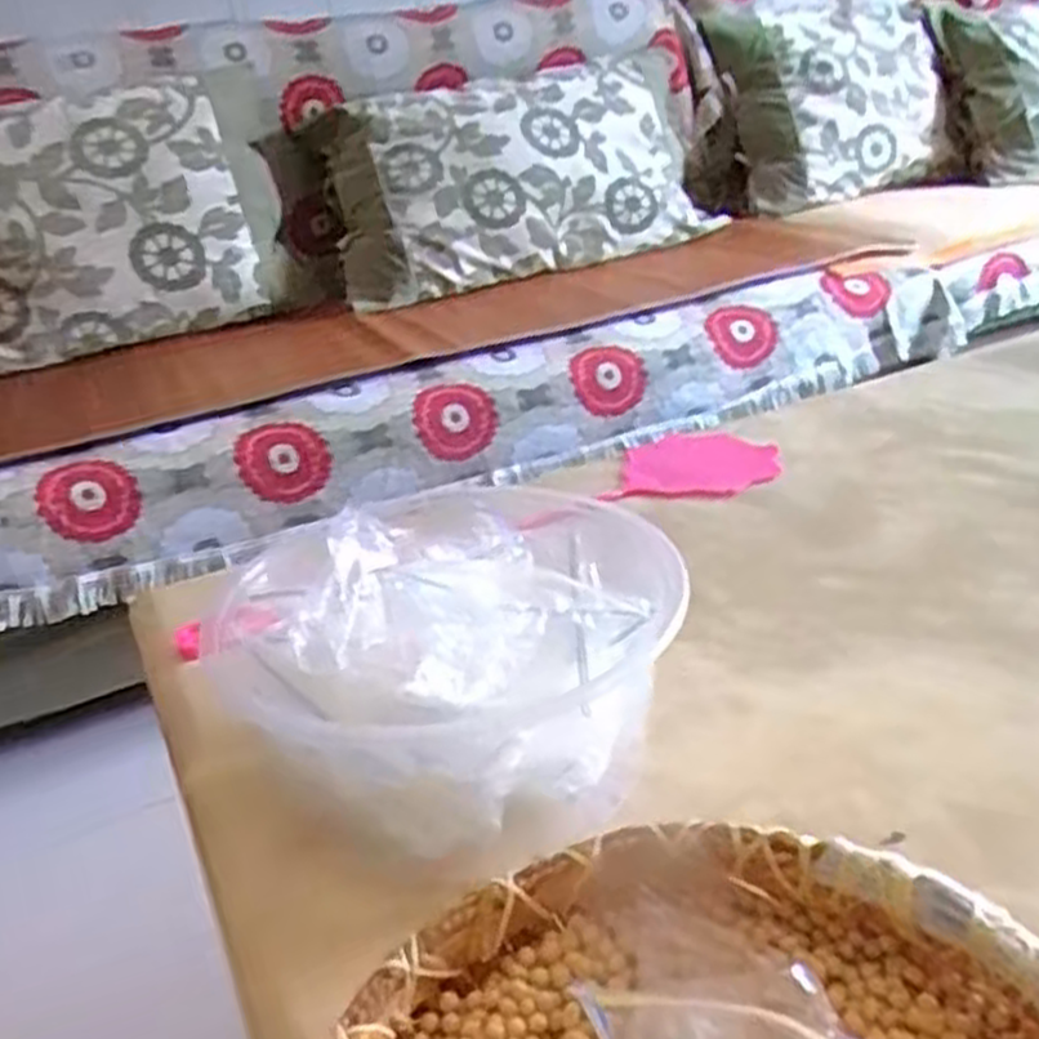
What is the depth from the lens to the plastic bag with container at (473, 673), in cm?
50.7
